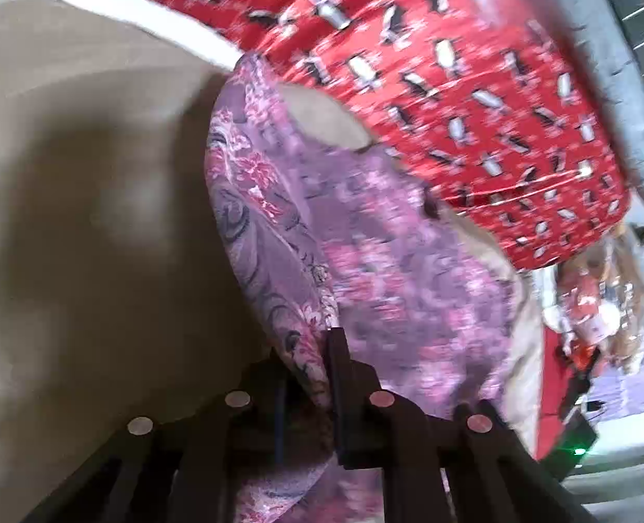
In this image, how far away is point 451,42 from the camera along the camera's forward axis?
0.26 m

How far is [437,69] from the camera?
0.29 meters

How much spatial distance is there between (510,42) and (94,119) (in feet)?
1.25

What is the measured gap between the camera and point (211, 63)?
0.665 feet

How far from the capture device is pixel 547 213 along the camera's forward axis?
1.450 ft

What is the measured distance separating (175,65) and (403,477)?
0.25m

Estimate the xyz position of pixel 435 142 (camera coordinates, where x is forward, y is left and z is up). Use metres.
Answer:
(0.380, -0.150, 0.154)

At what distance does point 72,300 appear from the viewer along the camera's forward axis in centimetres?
11.5

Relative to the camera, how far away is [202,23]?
270mm

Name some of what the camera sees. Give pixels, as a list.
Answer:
- doll-like toy (605,299)

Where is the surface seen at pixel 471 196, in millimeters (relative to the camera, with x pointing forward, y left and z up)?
(450, -231, 99)

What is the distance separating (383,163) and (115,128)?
0.22 meters

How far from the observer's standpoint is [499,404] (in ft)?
1.11

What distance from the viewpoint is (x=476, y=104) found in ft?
1.04

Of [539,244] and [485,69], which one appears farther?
[539,244]

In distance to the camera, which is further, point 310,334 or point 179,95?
point 179,95

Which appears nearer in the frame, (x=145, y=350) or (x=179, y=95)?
(x=145, y=350)

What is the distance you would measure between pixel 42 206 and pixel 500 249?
0.52 meters
